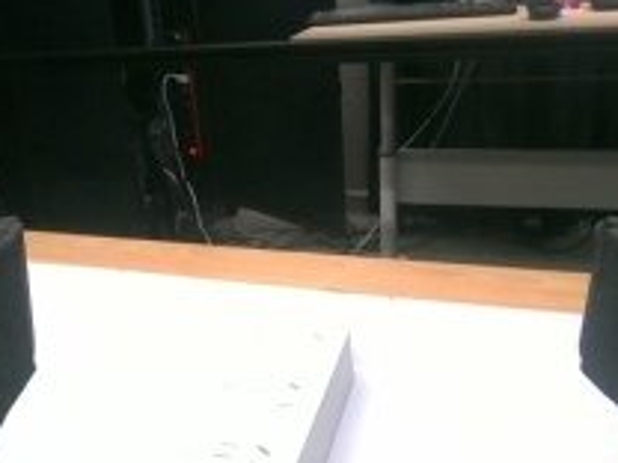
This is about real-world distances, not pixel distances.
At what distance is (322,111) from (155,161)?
22.17 inches

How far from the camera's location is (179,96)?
218.7 cm

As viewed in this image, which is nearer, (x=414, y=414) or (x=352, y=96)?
(x=414, y=414)

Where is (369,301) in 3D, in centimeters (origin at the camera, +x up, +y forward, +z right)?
(-4.5, 43.4, 3.8)

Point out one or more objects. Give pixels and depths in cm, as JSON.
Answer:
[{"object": "power strip", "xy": [259, 452], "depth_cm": 25.6}]

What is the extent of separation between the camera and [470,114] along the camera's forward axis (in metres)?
2.119

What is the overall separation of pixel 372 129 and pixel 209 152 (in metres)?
0.620

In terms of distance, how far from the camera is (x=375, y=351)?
0.376m

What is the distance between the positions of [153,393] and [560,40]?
3.081ft

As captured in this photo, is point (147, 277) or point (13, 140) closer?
point (147, 277)

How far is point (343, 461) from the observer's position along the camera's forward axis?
0.296 metres

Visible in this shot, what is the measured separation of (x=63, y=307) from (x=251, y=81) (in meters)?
1.821

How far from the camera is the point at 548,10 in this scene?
1283mm

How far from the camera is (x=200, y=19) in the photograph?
7.145 feet

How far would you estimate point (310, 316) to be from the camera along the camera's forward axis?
1.162 feet

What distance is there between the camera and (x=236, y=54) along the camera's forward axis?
3.770 ft

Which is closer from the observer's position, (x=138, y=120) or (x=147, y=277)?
(x=147, y=277)

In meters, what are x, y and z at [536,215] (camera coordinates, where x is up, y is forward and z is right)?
(0.057, 2.256, 0.750)
